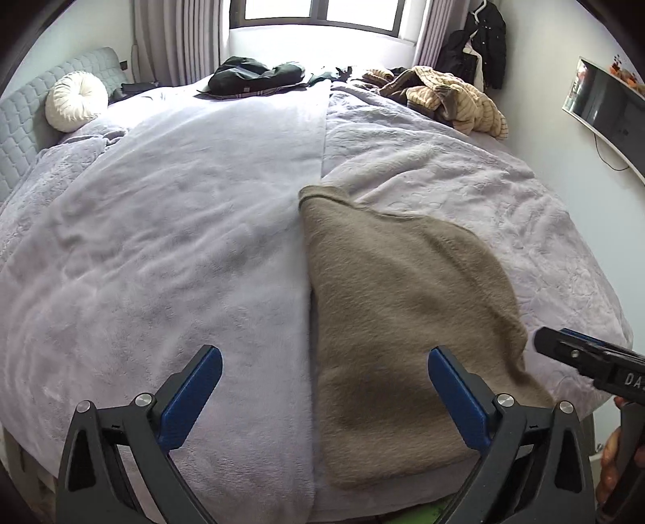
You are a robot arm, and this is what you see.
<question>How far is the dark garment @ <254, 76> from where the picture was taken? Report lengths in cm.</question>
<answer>approximately 61.7 cm</answer>
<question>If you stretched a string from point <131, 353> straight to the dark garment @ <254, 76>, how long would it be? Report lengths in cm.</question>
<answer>approximately 87.1 cm</answer>
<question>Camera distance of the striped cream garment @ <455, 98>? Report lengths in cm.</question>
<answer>approximately 54.0 cm</answer>
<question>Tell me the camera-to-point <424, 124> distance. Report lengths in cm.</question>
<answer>approximately 55.8 cm</answer>
